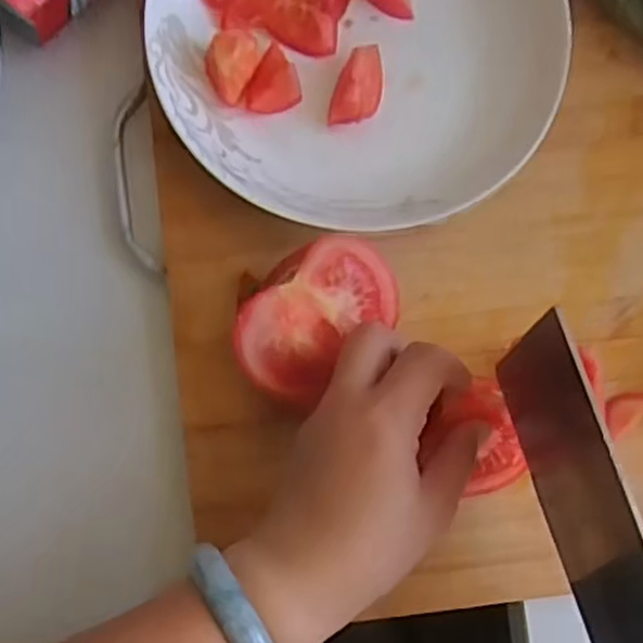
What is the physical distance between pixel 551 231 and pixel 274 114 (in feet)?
0.51

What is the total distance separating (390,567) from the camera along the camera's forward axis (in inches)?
11.72

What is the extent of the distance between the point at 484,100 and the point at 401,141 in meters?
0.05

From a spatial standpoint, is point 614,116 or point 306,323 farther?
point 614,116

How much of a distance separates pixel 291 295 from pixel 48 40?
207 millimetres

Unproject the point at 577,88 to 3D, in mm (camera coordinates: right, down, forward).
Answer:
(139, -122, 438)

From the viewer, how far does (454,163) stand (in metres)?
0.41

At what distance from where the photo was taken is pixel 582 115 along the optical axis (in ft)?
1.43

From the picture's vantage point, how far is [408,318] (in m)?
0.40

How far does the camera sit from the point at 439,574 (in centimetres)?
37.8

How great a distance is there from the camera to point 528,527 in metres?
0.38

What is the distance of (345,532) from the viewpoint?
0.957 ft

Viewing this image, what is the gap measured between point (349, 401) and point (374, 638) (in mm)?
927

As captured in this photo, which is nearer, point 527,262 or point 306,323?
point 306,323

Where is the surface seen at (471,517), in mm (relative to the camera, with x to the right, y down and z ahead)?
(78, 102, 384)

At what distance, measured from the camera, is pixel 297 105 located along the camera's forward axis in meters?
0.42

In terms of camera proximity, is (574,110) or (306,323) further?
(574,110)

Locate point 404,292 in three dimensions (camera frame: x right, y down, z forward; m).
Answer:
(0.044, -0.013, 0.407)

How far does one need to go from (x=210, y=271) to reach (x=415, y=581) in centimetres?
19.1

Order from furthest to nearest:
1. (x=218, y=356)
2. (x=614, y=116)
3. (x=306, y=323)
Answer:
(x=614, y=116)
(x=218, y=356)
(x=306, y=323)

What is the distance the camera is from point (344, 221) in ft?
1.27

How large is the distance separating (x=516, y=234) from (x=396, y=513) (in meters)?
0.18

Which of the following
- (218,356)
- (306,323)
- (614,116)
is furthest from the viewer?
(614,116)
